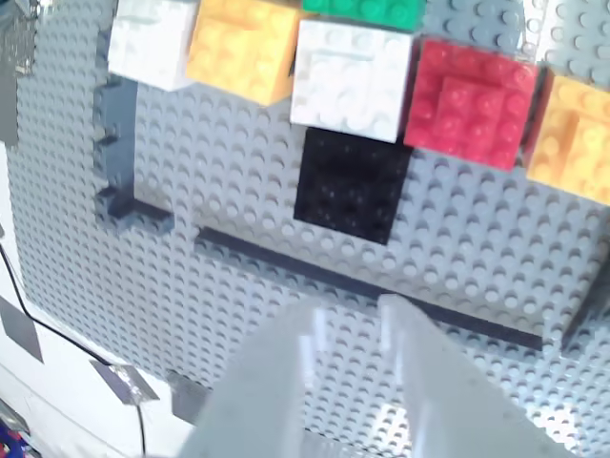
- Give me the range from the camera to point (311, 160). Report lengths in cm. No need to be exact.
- 15 cm
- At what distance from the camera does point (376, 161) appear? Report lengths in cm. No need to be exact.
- 15 cm
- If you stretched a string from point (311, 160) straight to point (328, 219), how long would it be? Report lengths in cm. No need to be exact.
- 2 cm
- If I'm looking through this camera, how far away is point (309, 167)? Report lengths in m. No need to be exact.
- 0.15 m
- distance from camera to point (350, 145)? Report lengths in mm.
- 147 mm
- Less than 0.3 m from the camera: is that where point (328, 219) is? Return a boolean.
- true
